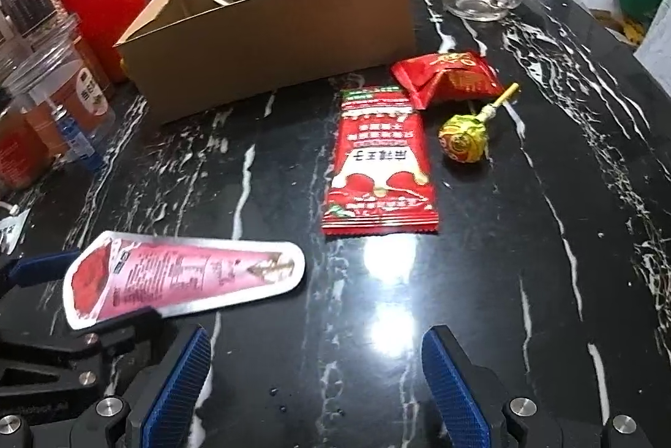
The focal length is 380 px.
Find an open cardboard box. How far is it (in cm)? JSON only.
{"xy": [275, 37], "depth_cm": 25.7}
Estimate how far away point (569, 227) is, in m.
0.17
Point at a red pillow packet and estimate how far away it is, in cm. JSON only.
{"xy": [446, 73], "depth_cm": 22.3}
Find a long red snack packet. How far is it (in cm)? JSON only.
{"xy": [378, 160], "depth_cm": 21.3}
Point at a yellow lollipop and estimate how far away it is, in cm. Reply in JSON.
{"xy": [464, 138], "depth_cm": 19.3}
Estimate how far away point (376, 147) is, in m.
0.22
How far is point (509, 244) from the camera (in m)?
0.17
